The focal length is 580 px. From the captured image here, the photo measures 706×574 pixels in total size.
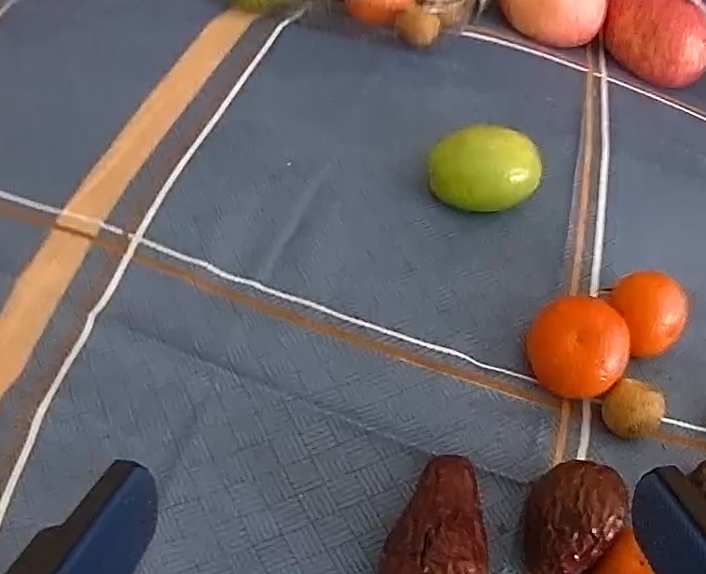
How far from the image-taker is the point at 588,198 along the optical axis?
10.65 inches

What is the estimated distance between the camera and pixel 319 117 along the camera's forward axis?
0.288m

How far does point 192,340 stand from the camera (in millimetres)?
218

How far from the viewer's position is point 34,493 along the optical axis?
180 millimetres

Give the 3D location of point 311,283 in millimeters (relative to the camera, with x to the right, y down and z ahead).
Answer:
(-17, -1, 236)

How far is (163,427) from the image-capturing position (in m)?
0.199

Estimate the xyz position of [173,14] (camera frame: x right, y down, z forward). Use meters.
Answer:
(-0.122, -0.181, 0.339)

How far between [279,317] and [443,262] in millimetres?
74

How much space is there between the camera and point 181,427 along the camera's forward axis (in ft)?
0.654

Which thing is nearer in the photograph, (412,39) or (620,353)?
(620,353)

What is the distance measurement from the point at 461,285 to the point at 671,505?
159 millimetres

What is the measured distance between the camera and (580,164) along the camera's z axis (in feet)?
0.923

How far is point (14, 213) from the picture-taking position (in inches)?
9.66

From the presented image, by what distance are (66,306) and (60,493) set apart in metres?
0.079

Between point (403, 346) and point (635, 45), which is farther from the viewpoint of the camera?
point (635, 45)

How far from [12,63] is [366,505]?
1.123ft

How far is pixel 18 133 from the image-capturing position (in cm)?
27.5

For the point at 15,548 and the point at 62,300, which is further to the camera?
the point at 62,300

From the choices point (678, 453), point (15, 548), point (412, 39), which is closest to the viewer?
point (15, 548)

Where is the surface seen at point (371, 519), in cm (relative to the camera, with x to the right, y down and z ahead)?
(0.6, 8.0, 18.7)

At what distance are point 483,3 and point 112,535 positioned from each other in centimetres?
35.5

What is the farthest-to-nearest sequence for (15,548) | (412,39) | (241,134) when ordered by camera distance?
(412,39) > (241,134) > (15,548)

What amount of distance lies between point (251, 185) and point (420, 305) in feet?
0.319
